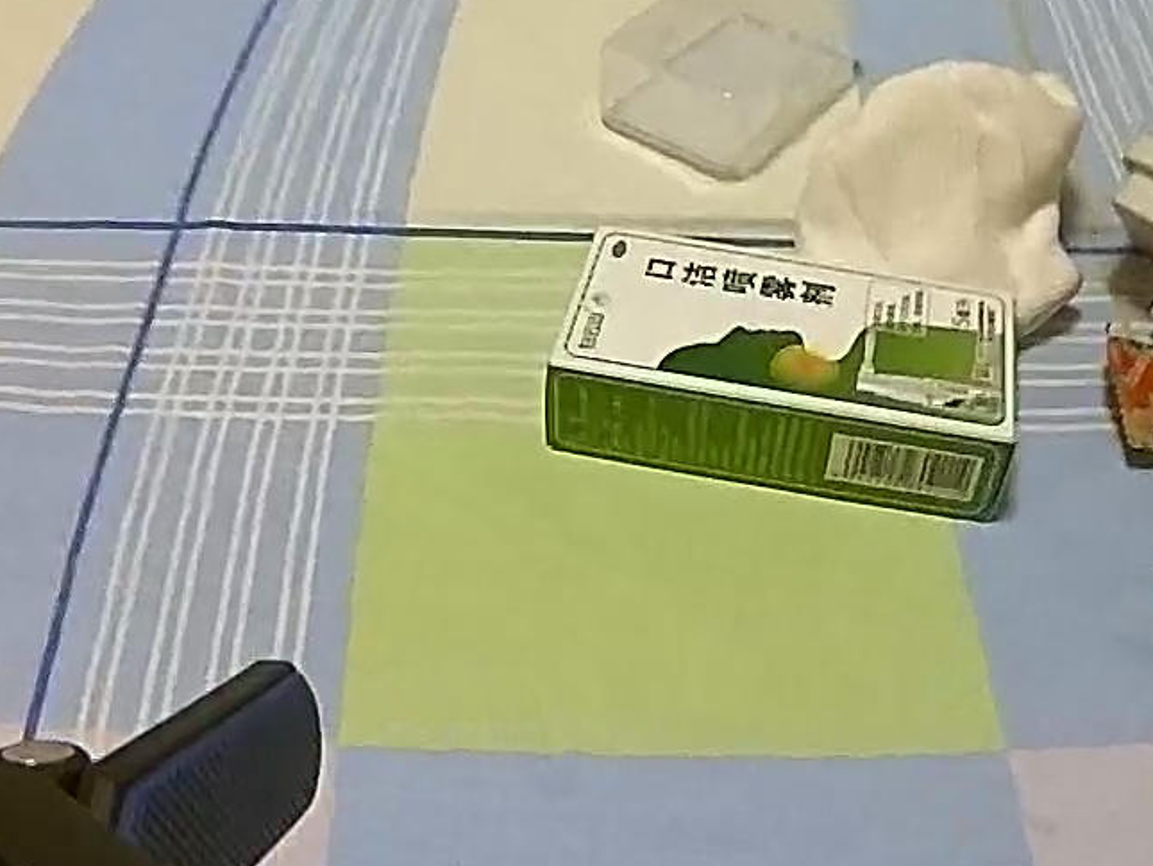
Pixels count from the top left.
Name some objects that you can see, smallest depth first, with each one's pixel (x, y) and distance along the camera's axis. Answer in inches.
green and white box: [721, 360]; 12.9 in
white cloth: [953, 174]; 14.8 in

